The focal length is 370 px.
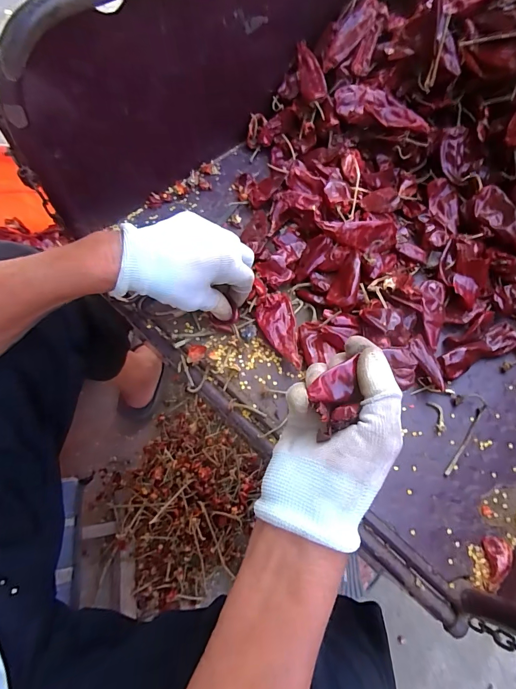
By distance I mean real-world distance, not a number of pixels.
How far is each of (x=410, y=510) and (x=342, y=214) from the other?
30.7 centimetres

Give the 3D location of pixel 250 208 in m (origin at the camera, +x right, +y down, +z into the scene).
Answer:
(-0.007, -0.178, 0.474)

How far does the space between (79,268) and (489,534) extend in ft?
1.36

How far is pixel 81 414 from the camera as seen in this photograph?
0.79 metres

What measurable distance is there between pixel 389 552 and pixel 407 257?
314 millimetres

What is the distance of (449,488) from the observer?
33.9 centimetres

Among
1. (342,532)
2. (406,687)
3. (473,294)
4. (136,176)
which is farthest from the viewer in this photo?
(406,687)

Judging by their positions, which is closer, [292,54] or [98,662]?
[98,662]

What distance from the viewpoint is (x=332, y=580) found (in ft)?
0.69

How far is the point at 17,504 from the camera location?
0.43 m

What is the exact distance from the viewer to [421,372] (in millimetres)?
365

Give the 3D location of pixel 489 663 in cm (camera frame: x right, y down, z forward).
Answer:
(39.0, 53.2, 61.4)

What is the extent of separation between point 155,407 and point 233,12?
2.203ft

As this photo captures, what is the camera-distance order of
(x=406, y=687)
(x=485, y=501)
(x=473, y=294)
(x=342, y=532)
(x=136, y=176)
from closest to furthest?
(x=342, y=532)
(x=485, y=501)
(x=473, y=294)
(x=136, y=176)
(x=406, y=687)

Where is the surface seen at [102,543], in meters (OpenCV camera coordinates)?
(-0.275, 0.355, 0.700)

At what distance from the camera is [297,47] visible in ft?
1.56

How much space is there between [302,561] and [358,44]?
57.5 cm

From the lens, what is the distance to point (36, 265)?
0.30m

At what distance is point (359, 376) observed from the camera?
230 millimetres

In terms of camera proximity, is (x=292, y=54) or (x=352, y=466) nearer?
(x=352, y=466)

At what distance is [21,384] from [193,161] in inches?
13.94

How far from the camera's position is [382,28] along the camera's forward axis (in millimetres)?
452

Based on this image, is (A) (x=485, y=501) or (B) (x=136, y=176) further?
(B) (x=136, y=176)
